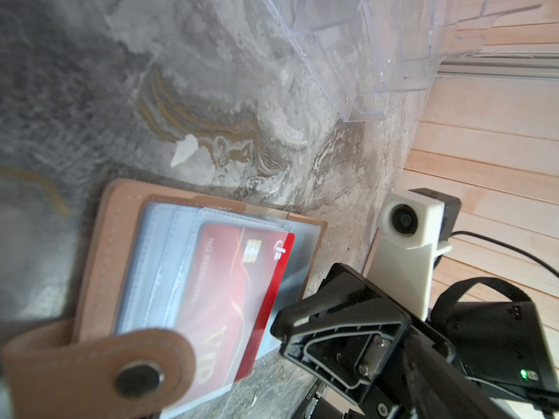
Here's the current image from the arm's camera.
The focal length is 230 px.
(1) I want to know how far the spot at x=76, y=40 is from the camera. Give it in millimeters. Format: JSON
Solution: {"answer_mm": 56}
(2) Less than 1000 mm from the camera: is that where the spot at x=465, y=151 is? Format: JSON
Solution: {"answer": true}
(3) Compare the spot at x=534, y=184 with the spot at x=375, y=193: which one is closer to the camera? Format: JSON
Solution: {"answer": "spot at x=375, y=193"}
(4) Quick one: depth of the spot at x=107, y=320 in millimeters? Format: JSON
Solution: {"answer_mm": 71}
